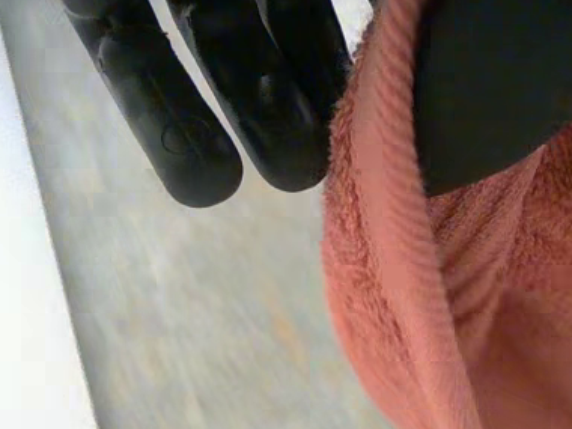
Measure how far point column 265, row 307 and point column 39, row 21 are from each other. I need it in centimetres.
59.8cm
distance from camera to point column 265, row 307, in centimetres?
65.7cm
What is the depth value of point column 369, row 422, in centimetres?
57.8cm
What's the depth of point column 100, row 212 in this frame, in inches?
30.7in
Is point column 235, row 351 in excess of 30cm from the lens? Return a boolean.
true
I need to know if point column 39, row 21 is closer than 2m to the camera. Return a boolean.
true
